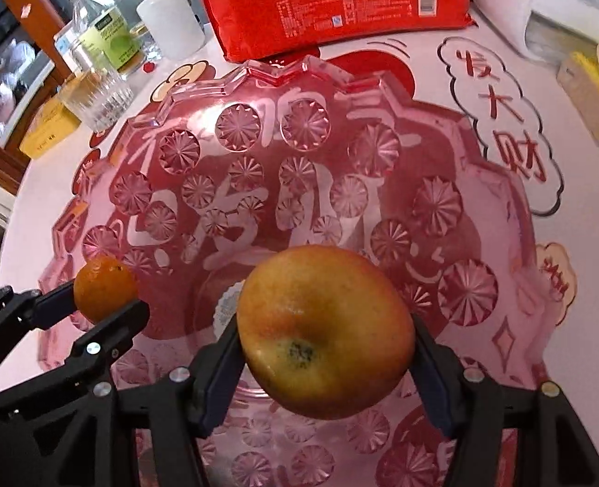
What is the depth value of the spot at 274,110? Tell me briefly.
Roughly 15.3cm from the viewpoint.
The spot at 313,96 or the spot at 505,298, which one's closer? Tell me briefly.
Going with the spot at 505,298.
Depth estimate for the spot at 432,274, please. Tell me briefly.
12.2cm or so.
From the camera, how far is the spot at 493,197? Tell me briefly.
Close to 9.5cm.
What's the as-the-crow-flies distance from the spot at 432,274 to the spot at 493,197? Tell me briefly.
roughly 4.7cm
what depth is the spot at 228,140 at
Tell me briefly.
Roughly 16.8cm.
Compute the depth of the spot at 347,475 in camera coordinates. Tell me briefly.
9.7cm from the camera.
